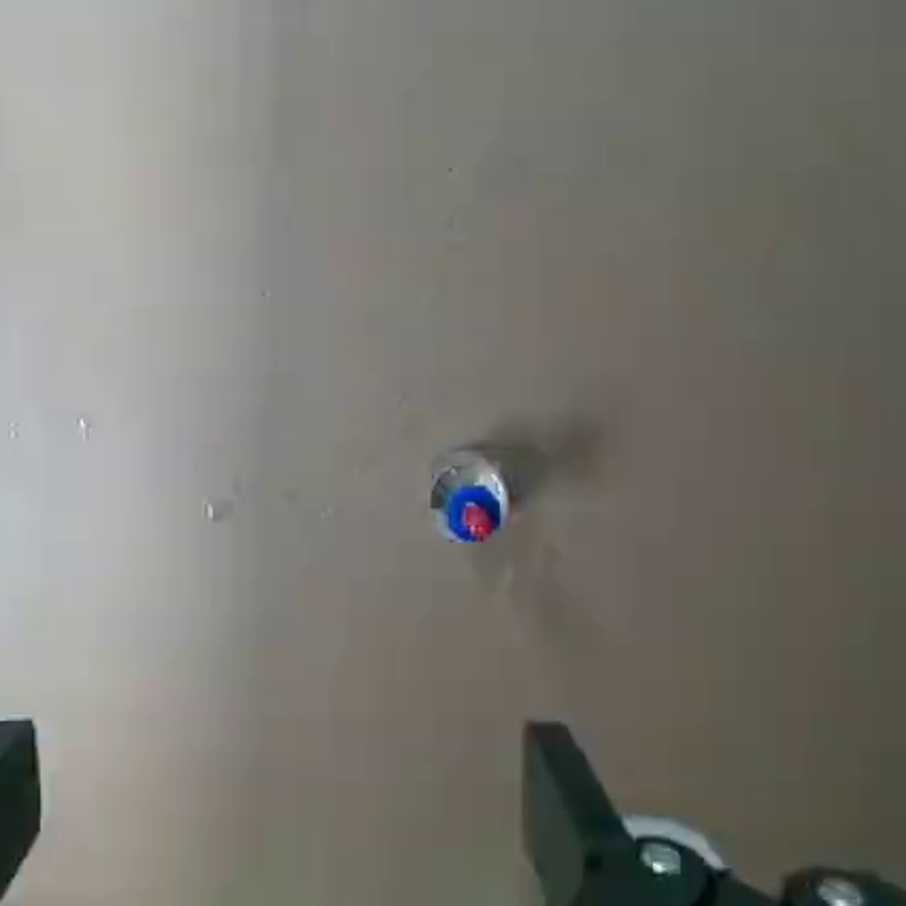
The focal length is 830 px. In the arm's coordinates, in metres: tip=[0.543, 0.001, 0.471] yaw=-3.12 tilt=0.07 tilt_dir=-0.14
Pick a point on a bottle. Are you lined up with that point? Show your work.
Bottle: pixel (468, 494)
Spot straight below the gripper: (368, 451)
Error right in the image ≈ 0.066 m
Error up in the image ≈ -0.015 m
Image right, in the arm's axes = (cos(yaw), sin(yaw)) = (cos(-3.12), sin(-3.12)) = (-1.000, -0.022)
Image up, in the arm's axes = (-sin(yaw), cos(yaw)) = (0.022, -1.000)
Move = error right × image right + error up × image up = 0.066 × (-1.000, -0.022) + (-0.015) × (0.022, -1.000) = (-0.066, 0.014) m
Goal = tip + move = (0.543, 0.001) + (-0.066, 0.014) = (0.477, 0.015) m
Distance to move = √((-0.066)² + 0.014²) = 0.067 m
Lined up (within 0.02 m)? 0.067 ≥ 0.02, so no
